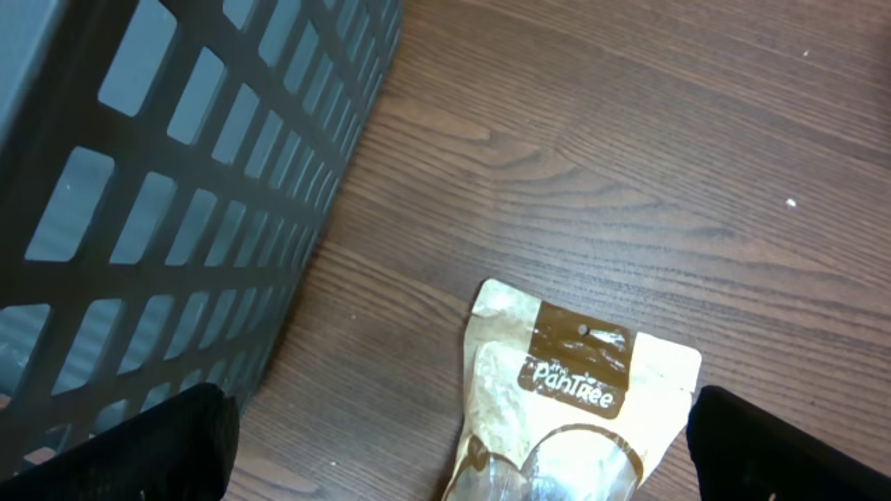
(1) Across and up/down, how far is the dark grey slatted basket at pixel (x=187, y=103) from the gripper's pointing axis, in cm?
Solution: 7.1 cm left / 5.5 cm up
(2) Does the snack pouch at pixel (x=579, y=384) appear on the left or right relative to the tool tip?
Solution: right
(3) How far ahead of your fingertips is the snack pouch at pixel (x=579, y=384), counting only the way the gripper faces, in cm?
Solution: 16.0 cm
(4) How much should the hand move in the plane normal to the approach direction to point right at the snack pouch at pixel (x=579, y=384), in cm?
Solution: 8.8 cm right / 14.0 cm down
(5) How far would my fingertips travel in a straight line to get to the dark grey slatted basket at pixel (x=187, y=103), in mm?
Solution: 106 mm
